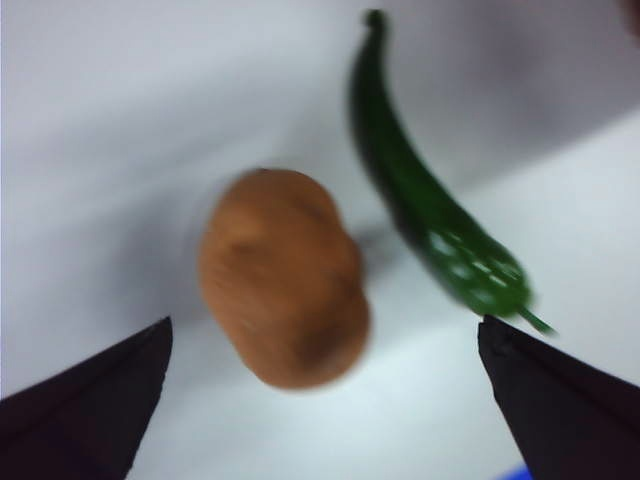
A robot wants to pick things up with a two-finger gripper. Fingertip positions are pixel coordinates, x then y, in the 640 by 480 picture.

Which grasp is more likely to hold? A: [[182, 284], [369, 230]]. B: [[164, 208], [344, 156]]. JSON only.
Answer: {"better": "A", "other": "slips"}

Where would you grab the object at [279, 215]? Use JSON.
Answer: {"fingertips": [[180, 306], [380, 243]]}

